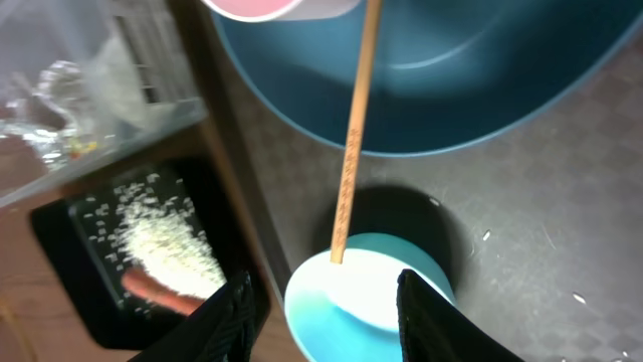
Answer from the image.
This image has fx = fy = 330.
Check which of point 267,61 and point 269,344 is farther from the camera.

The more distant is point 269,344.

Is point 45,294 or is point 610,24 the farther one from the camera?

Point 45,294 is more distant.

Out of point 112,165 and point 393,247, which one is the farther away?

Point 112,165 is further away.

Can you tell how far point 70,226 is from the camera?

That's 400 mm.

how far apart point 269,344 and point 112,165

That's roughly 245 mm.

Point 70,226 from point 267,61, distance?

It comes to 368 mm.

